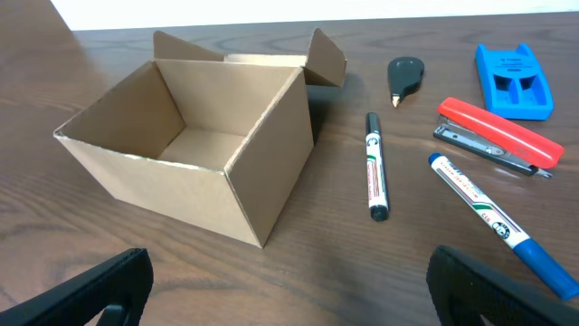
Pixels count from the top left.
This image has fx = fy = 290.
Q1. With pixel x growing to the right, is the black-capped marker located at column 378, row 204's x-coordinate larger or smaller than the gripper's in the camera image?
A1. larger

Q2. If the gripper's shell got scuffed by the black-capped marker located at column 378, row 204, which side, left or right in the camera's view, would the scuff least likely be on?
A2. left

